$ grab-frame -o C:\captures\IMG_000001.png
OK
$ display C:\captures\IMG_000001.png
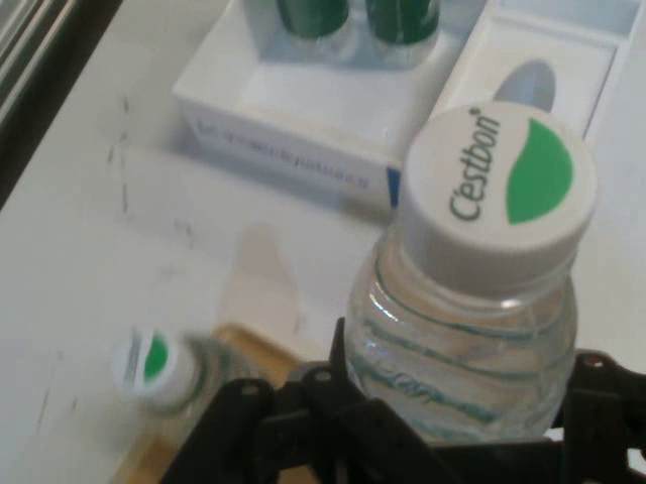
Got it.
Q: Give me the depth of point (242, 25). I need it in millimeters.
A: 522 millimeters
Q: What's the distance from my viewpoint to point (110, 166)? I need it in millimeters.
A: 545 millimeters
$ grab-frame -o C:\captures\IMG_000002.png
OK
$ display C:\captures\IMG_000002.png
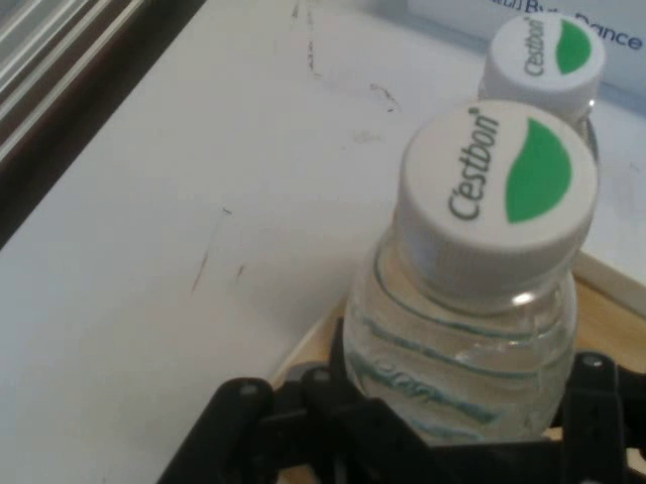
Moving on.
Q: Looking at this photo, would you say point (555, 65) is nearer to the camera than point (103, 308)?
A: Yes
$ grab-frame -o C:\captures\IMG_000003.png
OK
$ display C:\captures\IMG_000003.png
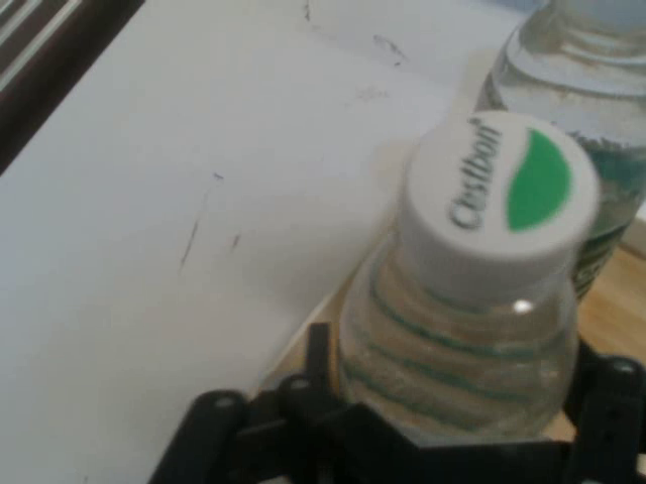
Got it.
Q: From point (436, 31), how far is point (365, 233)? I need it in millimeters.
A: 151 millimeters
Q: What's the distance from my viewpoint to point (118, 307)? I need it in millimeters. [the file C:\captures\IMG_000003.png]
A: 309 millimeters
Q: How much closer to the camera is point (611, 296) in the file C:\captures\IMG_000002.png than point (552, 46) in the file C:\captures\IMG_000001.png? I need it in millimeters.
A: 108 millimeters
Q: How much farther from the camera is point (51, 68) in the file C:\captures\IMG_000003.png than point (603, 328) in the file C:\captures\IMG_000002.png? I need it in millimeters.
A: 68 millimeters
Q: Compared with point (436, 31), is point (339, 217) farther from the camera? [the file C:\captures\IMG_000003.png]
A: No
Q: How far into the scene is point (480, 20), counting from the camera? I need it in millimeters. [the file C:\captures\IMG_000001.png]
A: 456 millimeters
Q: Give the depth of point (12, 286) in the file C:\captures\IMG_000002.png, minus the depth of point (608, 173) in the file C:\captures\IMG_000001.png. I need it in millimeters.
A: -102 millimeters
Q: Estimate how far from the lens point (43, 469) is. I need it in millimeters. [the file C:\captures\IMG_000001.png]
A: 442 millimeters
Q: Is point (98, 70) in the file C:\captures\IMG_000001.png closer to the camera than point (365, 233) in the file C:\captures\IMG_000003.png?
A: No
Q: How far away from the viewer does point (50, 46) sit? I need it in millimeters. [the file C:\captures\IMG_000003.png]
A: 401 millimeters
